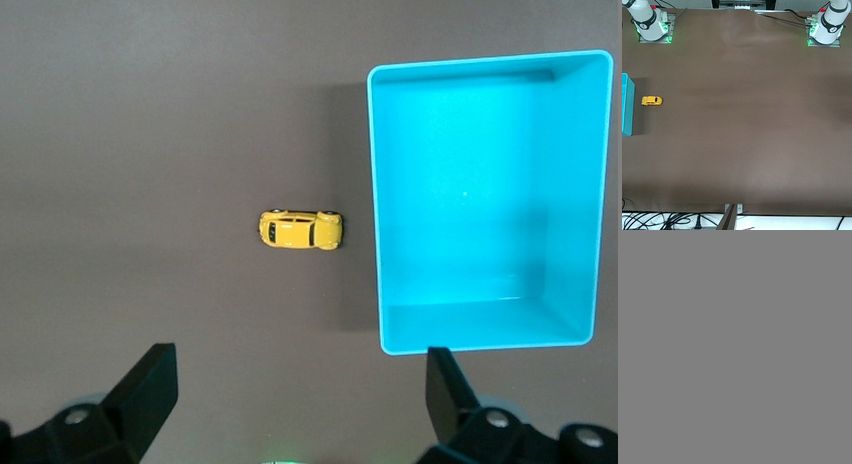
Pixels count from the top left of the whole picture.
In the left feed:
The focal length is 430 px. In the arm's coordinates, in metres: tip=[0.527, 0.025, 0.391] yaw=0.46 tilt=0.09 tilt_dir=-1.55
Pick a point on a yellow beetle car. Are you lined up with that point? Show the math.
Yellow beetle car: pixel (299, 231)
Where the gripper would land: (334, 185)
Error right in the image ≈ -0.042 m
Error up in the image ≈ -0.052 m
Image right, in the arm's axes = (cos(yaw), sin(yaw)) = (cos(0.46), sin(0.46)) = (0.896, 0.444)
Image up, in the arm's axes = (-sin(yaw), cos(yaw)) = (-0.444, 0.896)
Move = error right × image right + error up × image up = -0.042 × (0.896, 0.444) + (-0.052) × (-0.444, 0.896) = (-0.015, -0.065) m
Target = tip + move = (0.527, 0.025) + (-0.015, -0.065) = (0.512, -0.040) m
Length of the move = √((-0.015)² + (-0.065)²) = 0.067 m
Lined up (within 0.02 m)? 0.067 ≥ 0.02, so no
